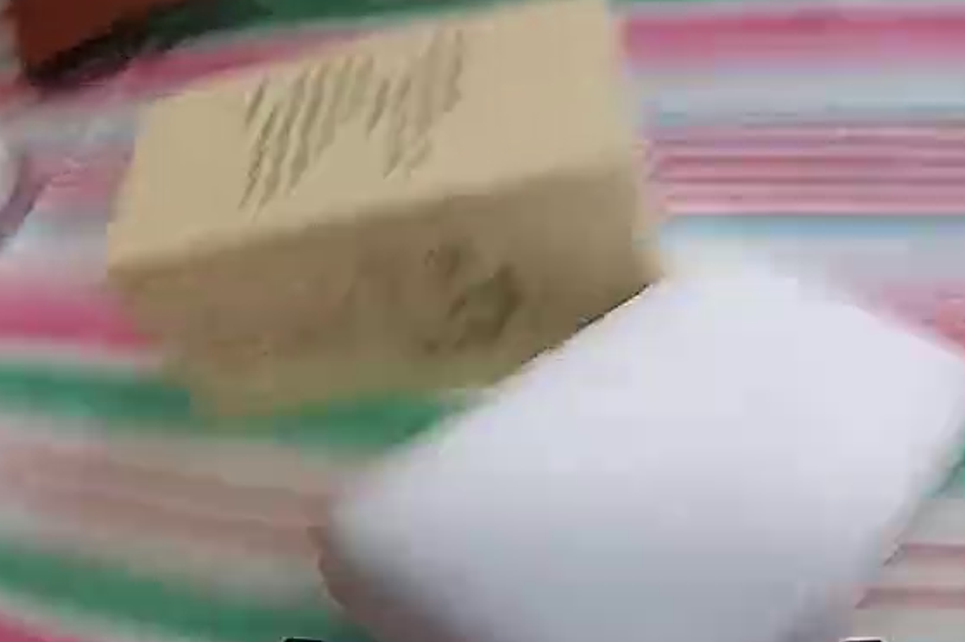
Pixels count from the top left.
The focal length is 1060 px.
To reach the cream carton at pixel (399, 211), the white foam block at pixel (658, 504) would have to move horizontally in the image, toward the left.
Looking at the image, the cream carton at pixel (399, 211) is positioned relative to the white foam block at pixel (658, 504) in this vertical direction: up.
